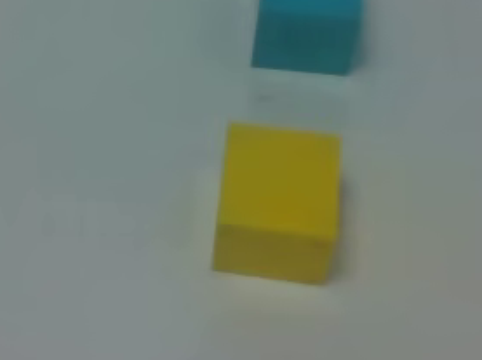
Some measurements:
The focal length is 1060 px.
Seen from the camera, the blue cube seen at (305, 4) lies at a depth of 16 inches.
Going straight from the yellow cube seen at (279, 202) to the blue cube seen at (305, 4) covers 3 inches.
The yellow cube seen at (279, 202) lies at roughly 14 inches from the camera.
